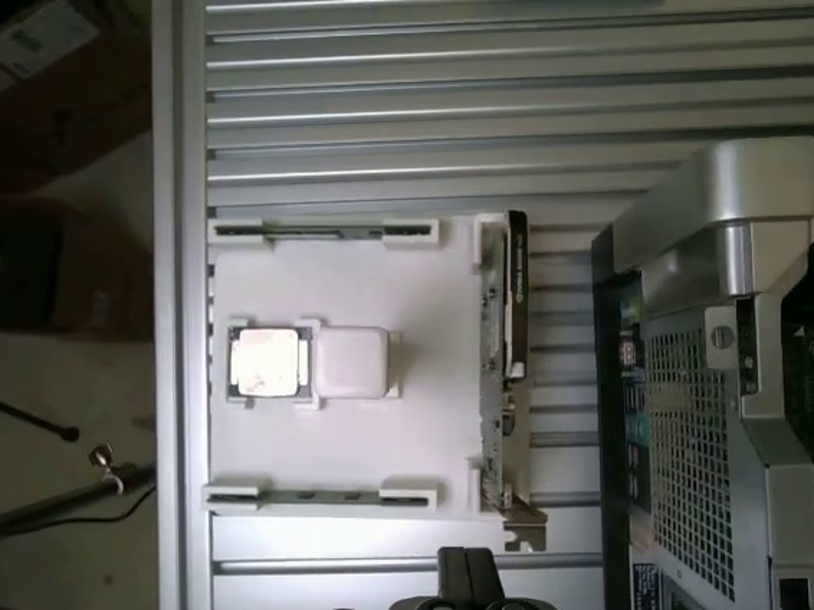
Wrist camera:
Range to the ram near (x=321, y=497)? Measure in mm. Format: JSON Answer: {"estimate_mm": 354}
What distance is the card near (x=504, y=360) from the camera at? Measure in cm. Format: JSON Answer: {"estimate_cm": 29.3}
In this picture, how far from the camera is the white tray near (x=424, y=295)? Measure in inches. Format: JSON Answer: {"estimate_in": 14.5}
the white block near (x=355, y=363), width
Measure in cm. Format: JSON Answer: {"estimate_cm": 2.9}
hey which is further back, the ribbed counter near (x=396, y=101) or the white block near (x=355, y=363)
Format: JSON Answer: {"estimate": "ribbed counter"}
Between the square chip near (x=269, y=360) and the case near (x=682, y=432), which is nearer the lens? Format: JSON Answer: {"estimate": "case"}
